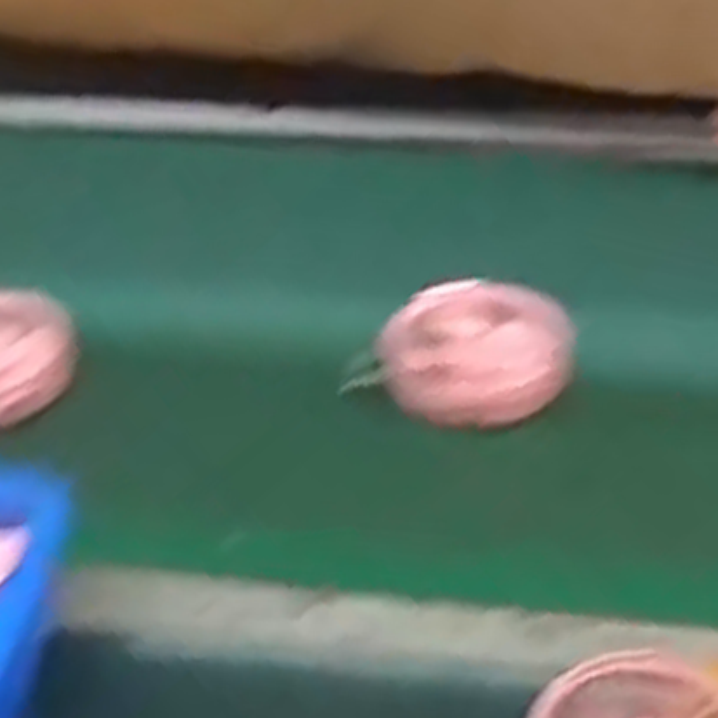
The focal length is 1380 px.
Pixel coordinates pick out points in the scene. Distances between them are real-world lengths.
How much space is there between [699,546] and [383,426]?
0.557 ft

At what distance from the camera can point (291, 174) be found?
977mm

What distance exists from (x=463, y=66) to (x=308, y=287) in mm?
195

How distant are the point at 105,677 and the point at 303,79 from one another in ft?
1.92

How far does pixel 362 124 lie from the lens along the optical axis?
993 mm

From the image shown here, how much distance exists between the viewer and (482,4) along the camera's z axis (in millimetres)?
924

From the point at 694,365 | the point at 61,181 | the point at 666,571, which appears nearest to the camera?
the point at 666,571

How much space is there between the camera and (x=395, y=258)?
939mm

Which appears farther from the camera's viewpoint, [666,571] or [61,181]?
[61,181]

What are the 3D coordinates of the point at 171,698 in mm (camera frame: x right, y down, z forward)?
(-76, 138, 552)

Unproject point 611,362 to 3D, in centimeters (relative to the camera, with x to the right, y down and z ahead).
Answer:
(16.1, 0.3, 89.1)

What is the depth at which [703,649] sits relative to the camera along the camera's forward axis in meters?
0.58

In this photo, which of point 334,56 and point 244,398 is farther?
point 334,56

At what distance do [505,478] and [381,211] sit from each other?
0.31m

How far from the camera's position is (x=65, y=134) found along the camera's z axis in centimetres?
98.5

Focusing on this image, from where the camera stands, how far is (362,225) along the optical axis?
0.95m

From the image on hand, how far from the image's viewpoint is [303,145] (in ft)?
3.26

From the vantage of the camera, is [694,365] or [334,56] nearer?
[694,365]

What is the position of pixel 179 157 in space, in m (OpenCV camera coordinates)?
(-0.128, -0.144, 0.986)

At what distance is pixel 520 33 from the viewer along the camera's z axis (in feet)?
3.08

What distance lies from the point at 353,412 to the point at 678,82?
361 millimetres

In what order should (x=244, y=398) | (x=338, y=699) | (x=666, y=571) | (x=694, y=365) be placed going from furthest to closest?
(x=694, y=365) → (x=244, y=398) → (x=666, y=571) → (x=338, y=699)

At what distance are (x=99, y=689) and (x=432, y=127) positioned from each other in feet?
1.79
